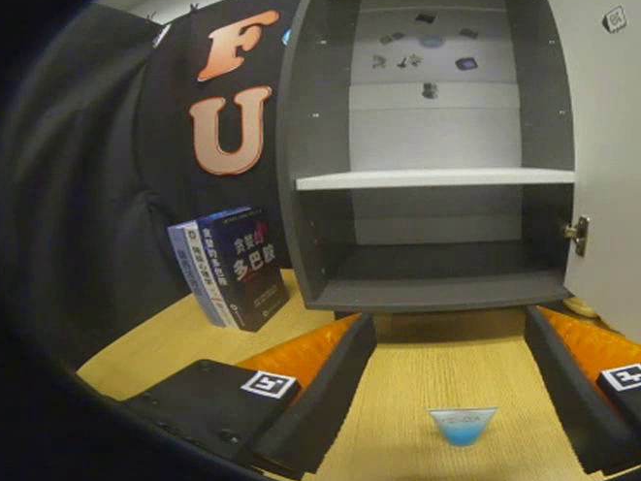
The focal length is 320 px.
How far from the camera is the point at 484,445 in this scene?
154mm

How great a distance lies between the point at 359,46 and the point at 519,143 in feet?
0.851

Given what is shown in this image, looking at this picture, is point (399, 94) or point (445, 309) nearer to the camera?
point (445, 309)

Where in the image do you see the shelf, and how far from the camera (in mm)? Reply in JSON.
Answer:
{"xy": [435, 178], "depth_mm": 214}

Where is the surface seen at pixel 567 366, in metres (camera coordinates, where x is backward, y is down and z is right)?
(-0.070, 0.049, 0.070)

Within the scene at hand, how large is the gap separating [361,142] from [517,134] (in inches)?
7.92

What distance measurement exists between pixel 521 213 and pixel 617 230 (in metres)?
0.226

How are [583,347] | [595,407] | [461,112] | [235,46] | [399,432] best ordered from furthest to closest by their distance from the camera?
[235,46] → [461,112] → [399,432] → [583,347] → [595,407]

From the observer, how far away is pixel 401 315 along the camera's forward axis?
0.334 metres

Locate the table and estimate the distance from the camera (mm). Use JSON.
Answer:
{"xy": [440, 371], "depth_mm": 238}

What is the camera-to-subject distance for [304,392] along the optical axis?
3.45 inches

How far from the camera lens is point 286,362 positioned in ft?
0.360

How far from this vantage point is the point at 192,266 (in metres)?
0.324

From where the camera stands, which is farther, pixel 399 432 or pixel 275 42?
pixel 275 42

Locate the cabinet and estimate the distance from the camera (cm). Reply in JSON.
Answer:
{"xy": [430, 129], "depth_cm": 35.2}

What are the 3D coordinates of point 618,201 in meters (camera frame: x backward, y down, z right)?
(-0.135, -0.025, 0.186)

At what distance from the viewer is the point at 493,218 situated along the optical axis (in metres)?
0.367

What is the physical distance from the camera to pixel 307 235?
271mm

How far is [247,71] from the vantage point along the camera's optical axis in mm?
477

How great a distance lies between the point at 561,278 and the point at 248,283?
1.050 ft

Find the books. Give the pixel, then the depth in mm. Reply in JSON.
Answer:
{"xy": [231, 269], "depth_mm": 318}

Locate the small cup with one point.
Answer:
[463,424]
